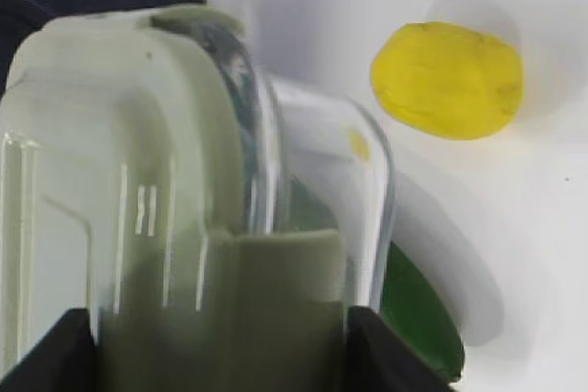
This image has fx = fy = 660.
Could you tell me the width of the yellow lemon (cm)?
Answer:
4.4 cm
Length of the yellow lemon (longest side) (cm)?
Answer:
6.2 cm
